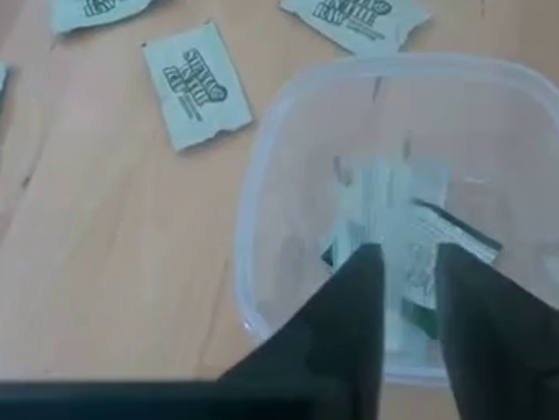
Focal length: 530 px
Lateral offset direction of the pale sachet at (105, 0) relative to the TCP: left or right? Left
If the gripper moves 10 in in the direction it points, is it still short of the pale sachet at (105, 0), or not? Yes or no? No
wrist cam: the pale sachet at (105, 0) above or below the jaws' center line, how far 2.0 in up
